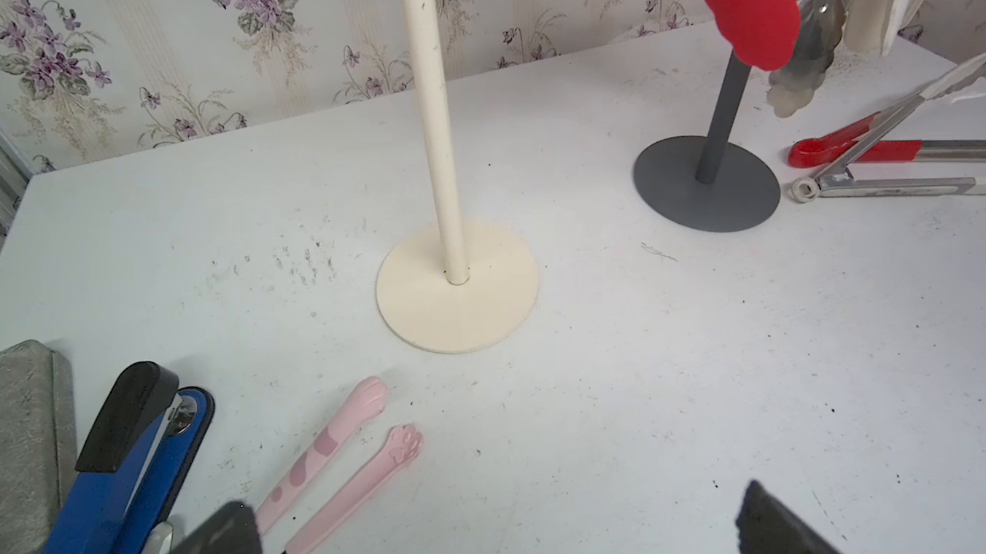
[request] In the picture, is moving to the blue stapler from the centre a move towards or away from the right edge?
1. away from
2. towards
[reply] 1. away from
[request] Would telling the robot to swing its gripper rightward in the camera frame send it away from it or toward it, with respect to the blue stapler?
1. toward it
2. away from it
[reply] 2. away from it
